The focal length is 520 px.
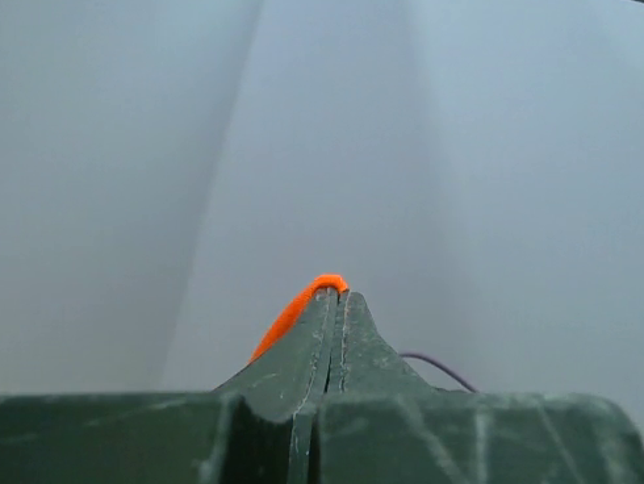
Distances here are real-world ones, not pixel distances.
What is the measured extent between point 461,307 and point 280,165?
0.311 meters

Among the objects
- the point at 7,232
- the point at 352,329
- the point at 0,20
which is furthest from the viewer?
the point at 7,232

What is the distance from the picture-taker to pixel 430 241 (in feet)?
2.229

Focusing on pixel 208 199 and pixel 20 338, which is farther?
pixel 208 199

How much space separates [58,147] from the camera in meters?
0.571

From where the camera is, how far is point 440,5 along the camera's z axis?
65.4 centimetres

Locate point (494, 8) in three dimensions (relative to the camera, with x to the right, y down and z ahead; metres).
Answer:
(0.222, -0.300, 0.643)

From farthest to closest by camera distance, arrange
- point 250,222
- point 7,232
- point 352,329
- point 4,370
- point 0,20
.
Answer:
point 250,222
point 4,370
point 7,232
point 0,20
point 352,329

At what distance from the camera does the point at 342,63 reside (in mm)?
684

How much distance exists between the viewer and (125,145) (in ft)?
2.169

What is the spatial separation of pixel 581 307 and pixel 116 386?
68.1 centimetres

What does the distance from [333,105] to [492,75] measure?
21.1 centimetres

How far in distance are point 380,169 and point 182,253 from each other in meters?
0.305

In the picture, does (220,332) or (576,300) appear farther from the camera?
(220,332)

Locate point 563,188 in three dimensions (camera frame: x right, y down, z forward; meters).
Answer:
(0.312, -0.069, 0.642)

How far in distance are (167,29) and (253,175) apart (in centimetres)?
20.9

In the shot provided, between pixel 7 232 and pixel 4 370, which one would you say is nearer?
pixel 7 232

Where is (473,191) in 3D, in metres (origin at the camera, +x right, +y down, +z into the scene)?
(0.200, -0.067, 0.664)

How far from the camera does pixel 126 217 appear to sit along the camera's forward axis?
2.343 ft

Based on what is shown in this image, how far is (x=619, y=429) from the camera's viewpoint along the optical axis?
0.102ft

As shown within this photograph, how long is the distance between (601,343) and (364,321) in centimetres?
64.5

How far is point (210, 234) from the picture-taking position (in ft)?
2.413

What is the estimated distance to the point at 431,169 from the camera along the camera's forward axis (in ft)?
2.206
